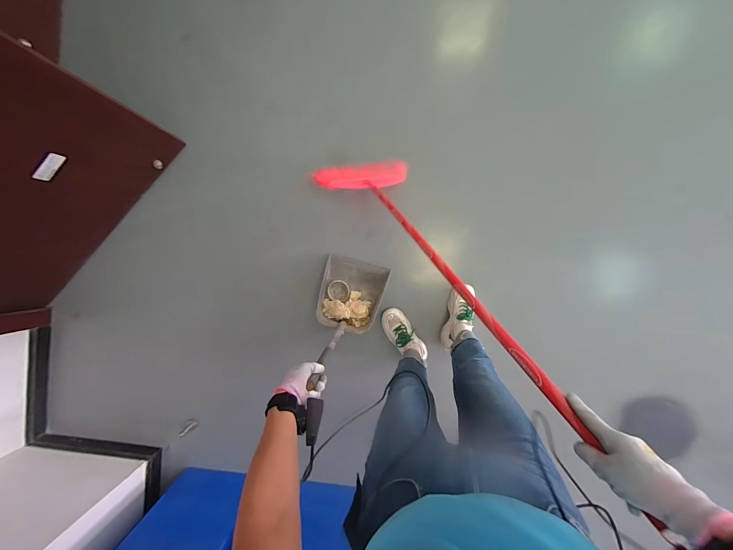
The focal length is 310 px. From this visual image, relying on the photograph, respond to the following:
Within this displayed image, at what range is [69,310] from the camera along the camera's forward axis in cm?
120.1

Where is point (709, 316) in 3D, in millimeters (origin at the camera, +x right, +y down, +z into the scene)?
(1754, 211, 1586)

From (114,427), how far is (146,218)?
0.846 metres

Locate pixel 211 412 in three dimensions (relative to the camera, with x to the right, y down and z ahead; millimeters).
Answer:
(-717, 634, 1430)

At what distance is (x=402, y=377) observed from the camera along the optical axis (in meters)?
0.812

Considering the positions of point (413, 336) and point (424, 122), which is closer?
point (413, 336)

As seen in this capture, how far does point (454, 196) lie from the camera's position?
7.548ft

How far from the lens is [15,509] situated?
3.329 ft

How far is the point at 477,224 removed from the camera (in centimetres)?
222.0

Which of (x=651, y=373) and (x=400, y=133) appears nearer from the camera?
(x=651, y=373)

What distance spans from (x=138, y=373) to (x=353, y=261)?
1.015 meters

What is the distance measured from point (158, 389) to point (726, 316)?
2691 mm

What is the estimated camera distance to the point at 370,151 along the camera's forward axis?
2133 mm

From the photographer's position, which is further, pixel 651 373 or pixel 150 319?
pixel 651 373

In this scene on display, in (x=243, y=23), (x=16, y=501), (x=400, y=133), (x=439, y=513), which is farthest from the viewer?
(x=400, y=133)

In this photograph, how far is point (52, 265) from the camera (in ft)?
3.742

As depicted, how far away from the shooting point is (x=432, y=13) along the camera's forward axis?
194.8 centimetres

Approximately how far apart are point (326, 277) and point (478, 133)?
1.740 m

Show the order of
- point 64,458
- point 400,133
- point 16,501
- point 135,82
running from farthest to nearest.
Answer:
point 400,133 → point 135,82 → point 64,458 → point 16,501

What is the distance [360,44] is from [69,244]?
68.93 inches

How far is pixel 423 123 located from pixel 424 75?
0.304 meters

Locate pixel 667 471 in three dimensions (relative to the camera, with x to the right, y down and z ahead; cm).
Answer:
(31.6, 20.7, 32.5)

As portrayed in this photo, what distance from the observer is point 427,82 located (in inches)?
85.63
